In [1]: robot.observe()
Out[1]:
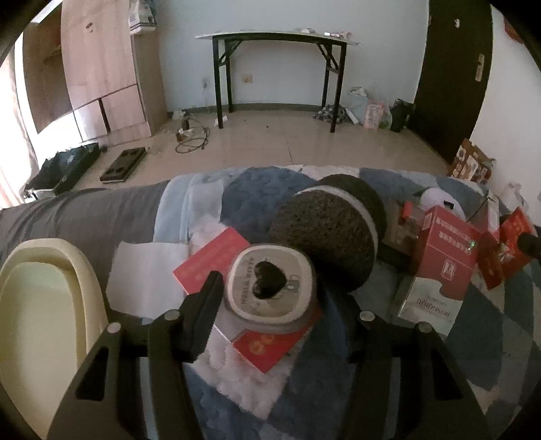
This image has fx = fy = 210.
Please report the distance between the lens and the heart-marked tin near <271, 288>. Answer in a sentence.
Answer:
From the viewpoint of this photo, the heart-marked tin near <271, 288> is 3.6 inches away.
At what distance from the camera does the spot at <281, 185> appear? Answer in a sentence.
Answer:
Looking through the camera, the spot at <281, 185> is about 8.3 inches away.
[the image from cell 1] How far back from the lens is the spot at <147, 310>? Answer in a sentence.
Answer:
The distance between the lens and the spot at <147, 310> is 5.3 inches.
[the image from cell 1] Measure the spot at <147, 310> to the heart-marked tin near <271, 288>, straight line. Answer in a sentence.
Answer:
The Euclidean distance from the spot at <147, 310> to the heart-marked tin near <271, 288> measures 4.4 inches.
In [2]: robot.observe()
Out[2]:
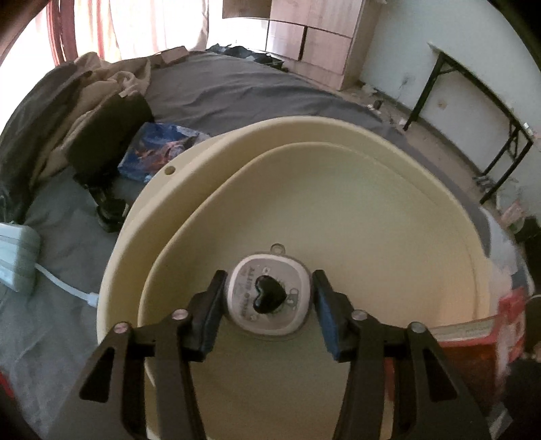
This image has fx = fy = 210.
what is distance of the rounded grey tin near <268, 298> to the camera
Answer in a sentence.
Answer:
The scene depth at the rounded grey tin near <268, 298> is 3.5 inches.
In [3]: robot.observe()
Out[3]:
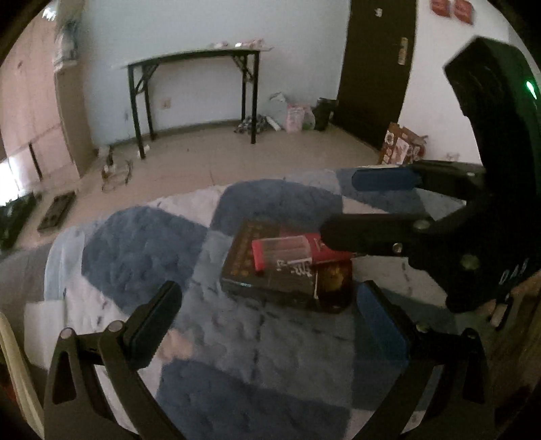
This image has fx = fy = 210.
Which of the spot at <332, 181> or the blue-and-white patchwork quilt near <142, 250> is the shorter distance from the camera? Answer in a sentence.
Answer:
Depth-wise, of the spot at <332, 181> and the blue-and-white patchwork quilt near <142, 250>, the nearer is the blue-and-white patchwork quilt near <142, 250>.
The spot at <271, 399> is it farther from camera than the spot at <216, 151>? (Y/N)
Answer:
N.
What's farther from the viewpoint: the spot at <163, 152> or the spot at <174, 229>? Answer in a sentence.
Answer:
Comparing the spot at <174, 229> and the spot at <163, 152>, the more distant object is the spot at <163, 152>.
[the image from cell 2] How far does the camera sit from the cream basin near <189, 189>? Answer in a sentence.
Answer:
Looking through the camera, the cream basin near <189, 189> is about 4.5 inches away.
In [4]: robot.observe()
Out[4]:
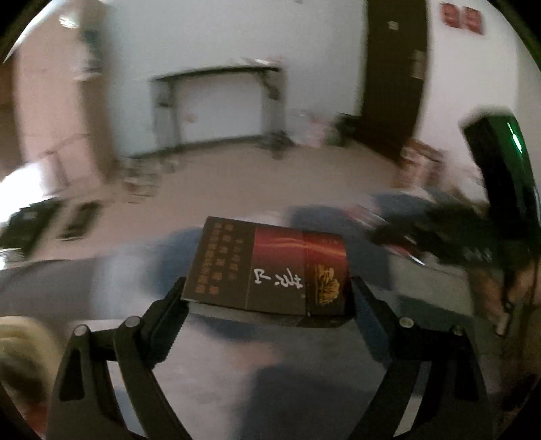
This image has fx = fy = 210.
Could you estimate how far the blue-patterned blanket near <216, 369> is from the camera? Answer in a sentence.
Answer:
The scene depth at the blue-patterned blanket near <216, 369> is 5.3 inches.
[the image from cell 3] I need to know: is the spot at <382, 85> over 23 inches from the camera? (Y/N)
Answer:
Y.
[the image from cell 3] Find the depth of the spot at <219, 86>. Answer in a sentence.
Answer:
The estimated depth of the spot at <219, 86> from the camera is 54.9 inches.
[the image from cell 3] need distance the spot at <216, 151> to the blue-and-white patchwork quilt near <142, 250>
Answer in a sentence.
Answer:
The spot at <216, 151> and the blue-and-white patchwork quilt near <142, 250> sit about 50.0 inches from each other.
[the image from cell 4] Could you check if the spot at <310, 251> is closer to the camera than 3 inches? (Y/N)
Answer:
N.
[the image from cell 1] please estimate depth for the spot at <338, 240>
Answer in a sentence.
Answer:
The distance between the lens and the spot at <338, 240> is 4.0 inches.
